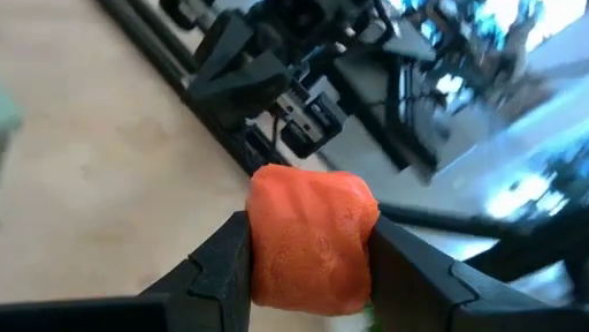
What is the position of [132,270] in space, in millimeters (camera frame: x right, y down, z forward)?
(-157, 101, 354)

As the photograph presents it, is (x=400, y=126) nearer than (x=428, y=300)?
No

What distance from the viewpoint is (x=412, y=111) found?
0.934m

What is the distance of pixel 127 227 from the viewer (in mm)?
376

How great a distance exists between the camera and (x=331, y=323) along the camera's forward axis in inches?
18.06

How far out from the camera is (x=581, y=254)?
0.413 meters

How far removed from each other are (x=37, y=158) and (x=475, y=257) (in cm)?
50.9

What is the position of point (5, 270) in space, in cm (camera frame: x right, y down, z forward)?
(-23.2, 8.4, 28.5)

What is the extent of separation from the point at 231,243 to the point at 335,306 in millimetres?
30

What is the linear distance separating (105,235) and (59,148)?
0.356 feet

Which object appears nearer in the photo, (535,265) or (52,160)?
(52,160)

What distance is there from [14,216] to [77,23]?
31.0cm

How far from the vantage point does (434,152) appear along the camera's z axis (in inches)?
33.75

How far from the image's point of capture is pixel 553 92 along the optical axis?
3.044 meters

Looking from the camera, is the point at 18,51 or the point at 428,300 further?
the point at 18,51

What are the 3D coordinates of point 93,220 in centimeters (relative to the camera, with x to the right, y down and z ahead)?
(-19.9, 5.4, 35.6)

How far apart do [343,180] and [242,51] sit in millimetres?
208

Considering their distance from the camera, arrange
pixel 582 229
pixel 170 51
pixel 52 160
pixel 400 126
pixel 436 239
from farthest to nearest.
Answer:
1. pixel 400 126
2. pixel 170 51
3. pixel 436 239
4. pixel 582 229
5. pixel 52 160

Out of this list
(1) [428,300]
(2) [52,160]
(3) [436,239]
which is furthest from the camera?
(3) [436,239]

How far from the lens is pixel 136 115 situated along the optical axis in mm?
472

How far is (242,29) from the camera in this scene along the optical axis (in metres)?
0.283

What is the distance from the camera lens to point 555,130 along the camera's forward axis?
3026 mm

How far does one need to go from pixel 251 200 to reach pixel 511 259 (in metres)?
0.448
